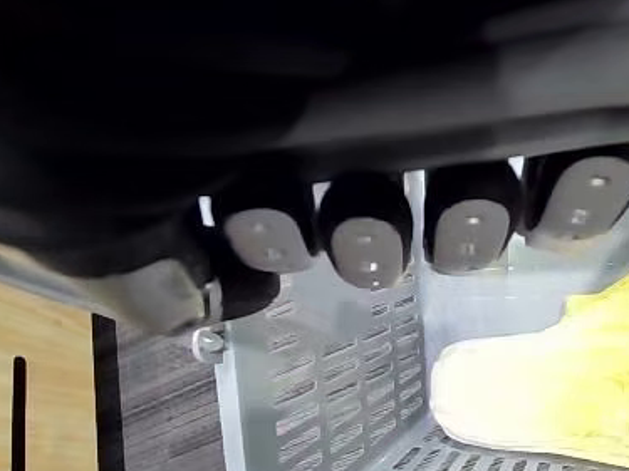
nearer to lens (pixel (504, 116) / pixel (175, 458)): pixel (504, 116)
camera range to pixel (529, 151): 2.7 inches
pixel (452, 98) z-depth: 2.5 inches
depth of pixel (433, 448): 12.0 inches
pixel (222, 230) depth estimate: 3.4 inches
distance camera to pixel (477, 431): 12.4 inches
